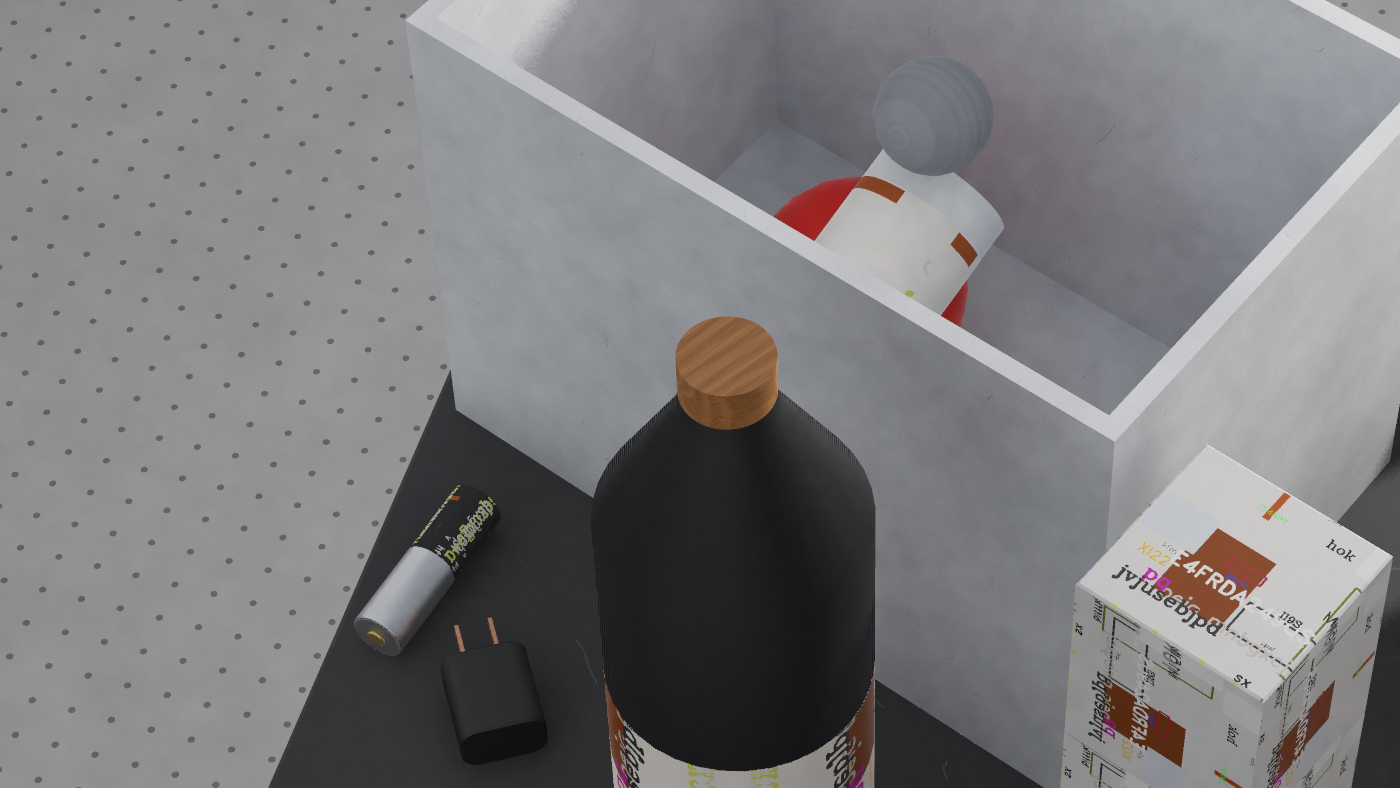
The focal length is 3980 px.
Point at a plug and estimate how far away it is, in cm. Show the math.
Position in the image: (493, 701)
Endpoints: (447, 700), (533, 678)
Span in pixels = sqrt((533 - 447)^2 + (700 - 678)^2) = 89 px
Physical span: about 3.2 cm
Distance = focal length * physical span / span in pixels = 3980 * 3.2 / 89 = 143.1 cm
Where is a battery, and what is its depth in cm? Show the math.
Position in the image: (427, 570)
Endpoints: (370, 646), (484, 493)
Span in pixels = sqrt((484 - 370)^2 + (646 - 493)^2) = 191 px
Physical span: about 7.4 cm
Distance = focal length * physical span / span in pixels = 3980 * 7.4 / 191 = 154.2 cm
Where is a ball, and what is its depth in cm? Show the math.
Position in the image: (933, 115)
Endpoints: (897, 163), (968, 68)
Span in pixels = sqrt((968 - 897)^2 + (163 - 68)^2) = 119 px
Physical span: about 4.2 cm
Distance = focal length * physical span / span in pixels = 3980 * 4.2 / 119 = 140.5 cm
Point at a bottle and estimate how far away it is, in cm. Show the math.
Position in the image: (736, 584)
Endpoints: (593, 552), (874, 552)
Span in pixels = 874 - 593 = 281 px
Physical span: about 8.6 cm
Distance = focal length * physical span / span in pixels = 3980 * 8.6 / 281 = 121.8 cm
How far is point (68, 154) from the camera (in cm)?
275.4
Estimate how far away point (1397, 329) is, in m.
1.442
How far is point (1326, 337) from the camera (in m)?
1.378
